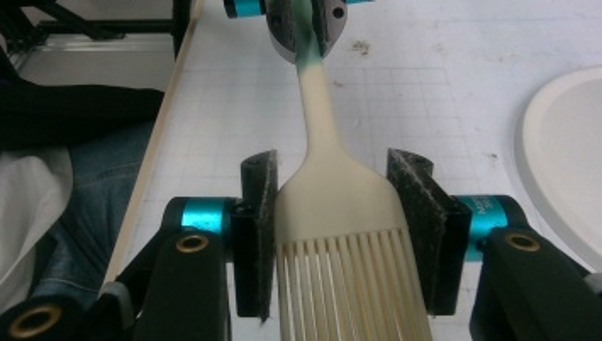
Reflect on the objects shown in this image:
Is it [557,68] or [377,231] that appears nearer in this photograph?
[377,231]

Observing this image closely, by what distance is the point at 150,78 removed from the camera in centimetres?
129.8

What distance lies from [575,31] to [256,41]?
308mm

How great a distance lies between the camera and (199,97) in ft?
1.055

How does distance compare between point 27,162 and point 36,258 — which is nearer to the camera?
point 36,258

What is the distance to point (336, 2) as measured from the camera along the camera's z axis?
125 mm

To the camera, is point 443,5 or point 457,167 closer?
point 457,167

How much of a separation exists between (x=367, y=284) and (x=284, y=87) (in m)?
0.269

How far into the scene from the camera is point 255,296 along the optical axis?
0.254 feet

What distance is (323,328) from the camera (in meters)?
0.071

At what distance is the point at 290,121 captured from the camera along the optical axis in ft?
0.988

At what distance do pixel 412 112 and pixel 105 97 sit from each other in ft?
0.925

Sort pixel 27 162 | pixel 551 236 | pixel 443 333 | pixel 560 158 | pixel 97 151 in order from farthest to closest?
pixel 97 151 > pixel 27 162 > pixel 560 158 > pixel 551 236 > pixel 443 333

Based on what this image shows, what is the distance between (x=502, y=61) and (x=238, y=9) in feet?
0.957

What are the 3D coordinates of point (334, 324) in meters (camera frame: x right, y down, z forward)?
(0.007, 0.030, 0.071)

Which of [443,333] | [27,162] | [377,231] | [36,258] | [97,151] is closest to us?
[377,231]

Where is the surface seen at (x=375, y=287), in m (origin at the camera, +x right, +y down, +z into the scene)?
(0.015, 0.024, 0.075)

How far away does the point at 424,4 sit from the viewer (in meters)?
0.388

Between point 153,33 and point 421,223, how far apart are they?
1603 mm

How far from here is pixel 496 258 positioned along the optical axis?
0.216ft

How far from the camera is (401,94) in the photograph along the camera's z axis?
0.314m

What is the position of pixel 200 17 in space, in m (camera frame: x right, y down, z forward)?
(-0.108, -0.165, 0.393)

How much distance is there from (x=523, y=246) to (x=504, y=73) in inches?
12.11
